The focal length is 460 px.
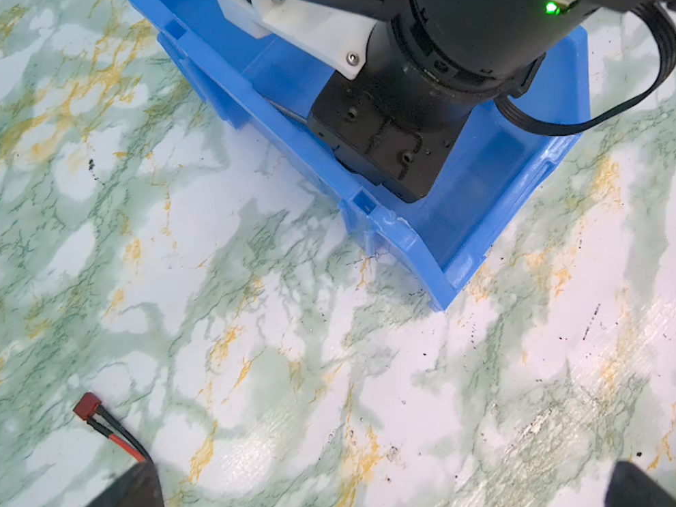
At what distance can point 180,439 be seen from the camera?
326 millimetres

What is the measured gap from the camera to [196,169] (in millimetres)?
351

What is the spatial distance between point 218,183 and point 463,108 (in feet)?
0.709

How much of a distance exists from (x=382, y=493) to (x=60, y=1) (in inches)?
16.82

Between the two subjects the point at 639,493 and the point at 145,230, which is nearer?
the point at 639,493

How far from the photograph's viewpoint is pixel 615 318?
319 mm

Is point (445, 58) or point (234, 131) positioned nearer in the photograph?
point (445, 58)

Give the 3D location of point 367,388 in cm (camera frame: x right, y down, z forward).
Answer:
(2.3, 8.6, 32.3)

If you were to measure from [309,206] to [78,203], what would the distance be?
6.67 inches

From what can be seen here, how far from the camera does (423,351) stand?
0.323 meters

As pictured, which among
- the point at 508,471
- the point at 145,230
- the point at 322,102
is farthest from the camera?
the point at 145,230

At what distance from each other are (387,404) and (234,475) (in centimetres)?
11.1

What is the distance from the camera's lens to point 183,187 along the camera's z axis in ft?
1.146

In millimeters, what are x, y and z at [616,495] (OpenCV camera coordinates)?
(55, 44, 88)

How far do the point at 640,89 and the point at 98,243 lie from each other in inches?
16.89

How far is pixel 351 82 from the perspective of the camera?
0.671 feet

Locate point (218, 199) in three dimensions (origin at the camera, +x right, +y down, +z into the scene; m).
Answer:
(-0.086, -0.039, 0.347)

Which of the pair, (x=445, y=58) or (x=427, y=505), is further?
(x=427, y=505)

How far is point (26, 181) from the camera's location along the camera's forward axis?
356 mm

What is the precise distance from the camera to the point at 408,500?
31.2 centimetres

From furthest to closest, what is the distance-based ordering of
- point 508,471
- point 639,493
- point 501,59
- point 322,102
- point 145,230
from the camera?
point 145,230, point 508,471, point 322,102, point 501,59, point 639,493

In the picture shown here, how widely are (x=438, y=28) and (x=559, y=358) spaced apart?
0.252m

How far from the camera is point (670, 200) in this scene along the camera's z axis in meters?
0.327
